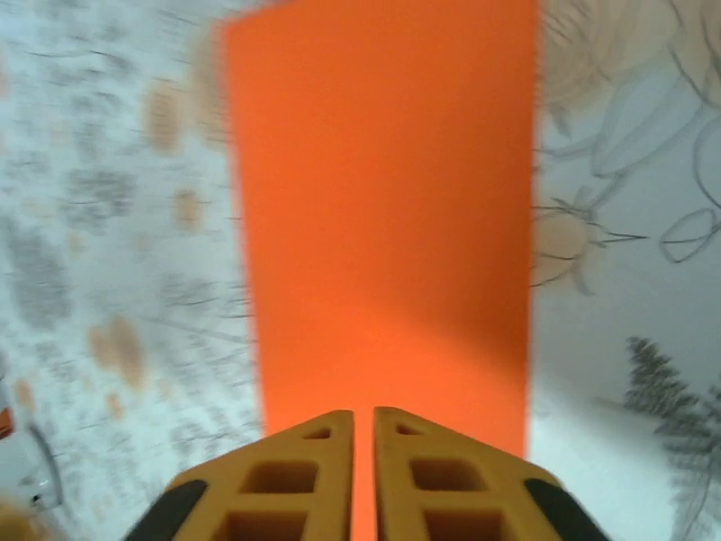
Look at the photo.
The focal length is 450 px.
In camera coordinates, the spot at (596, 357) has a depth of 3.6 in.
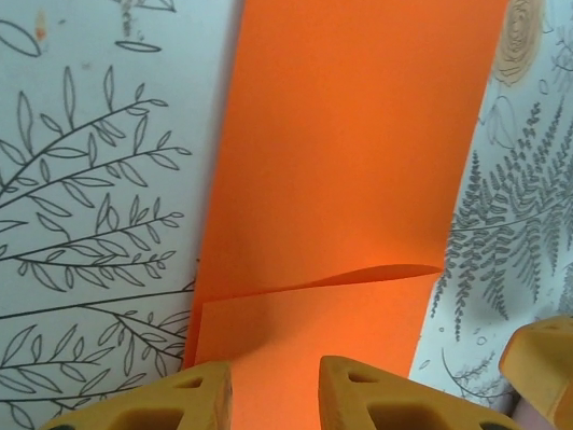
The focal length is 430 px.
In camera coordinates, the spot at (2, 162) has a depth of 2.5 in.
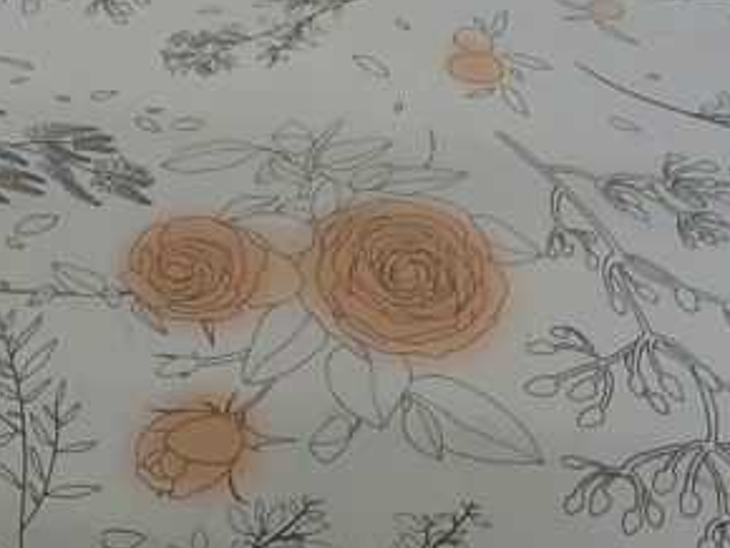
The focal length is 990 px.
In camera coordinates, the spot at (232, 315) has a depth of 7.4 in.
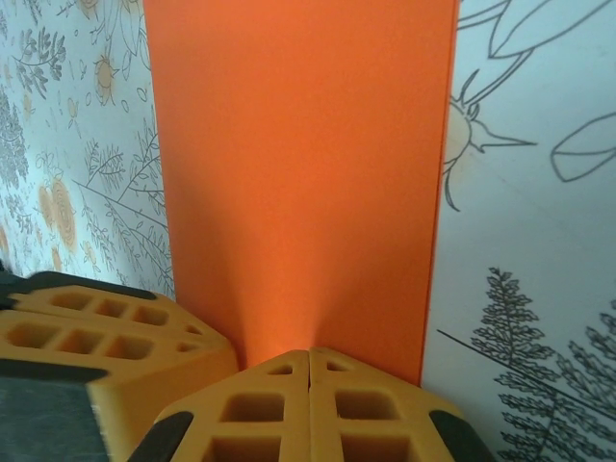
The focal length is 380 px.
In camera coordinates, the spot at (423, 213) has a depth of 2.6 in.
